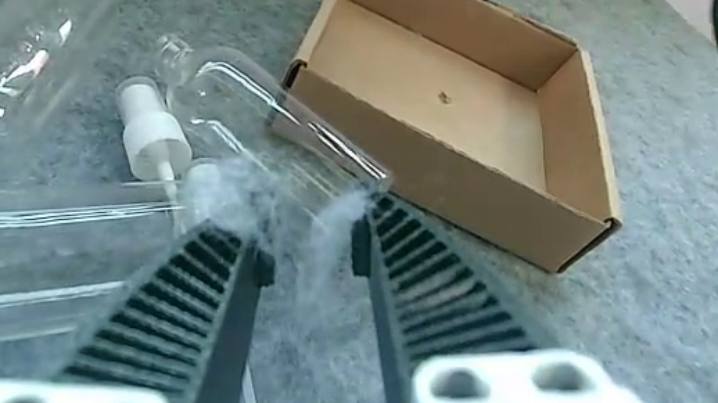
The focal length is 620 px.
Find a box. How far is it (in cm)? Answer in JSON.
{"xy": [562, 92], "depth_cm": 37.6}
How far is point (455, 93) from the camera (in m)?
0.370
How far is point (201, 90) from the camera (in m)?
0.289
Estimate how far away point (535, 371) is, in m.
0.078
